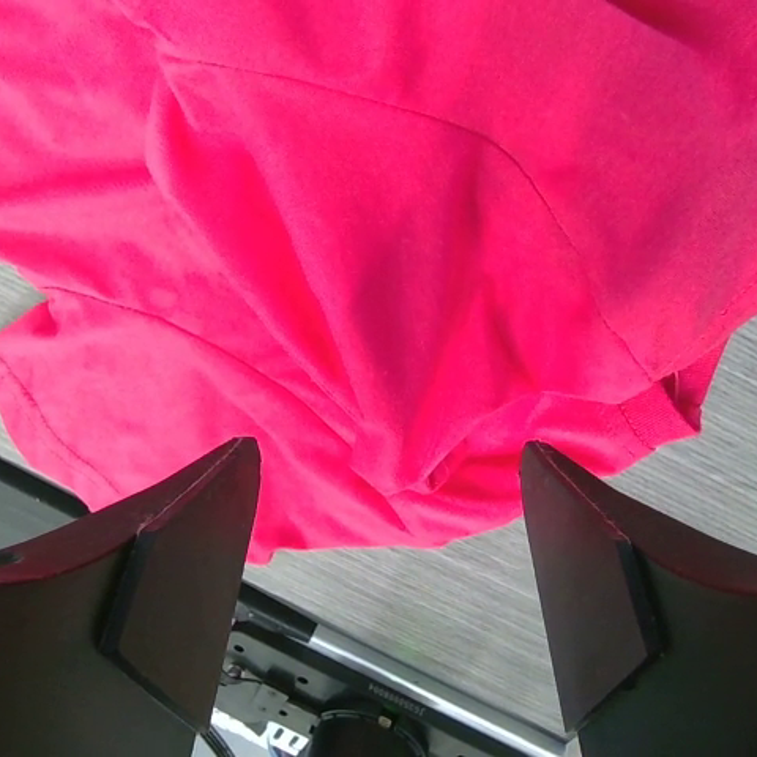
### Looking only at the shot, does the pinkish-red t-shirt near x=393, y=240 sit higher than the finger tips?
yes

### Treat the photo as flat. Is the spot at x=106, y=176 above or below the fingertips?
above

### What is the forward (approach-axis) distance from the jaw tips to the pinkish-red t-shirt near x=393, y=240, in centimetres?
approximately 7.0 centimeters

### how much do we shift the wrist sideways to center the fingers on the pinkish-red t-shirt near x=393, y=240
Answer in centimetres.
0.1 centimeters right

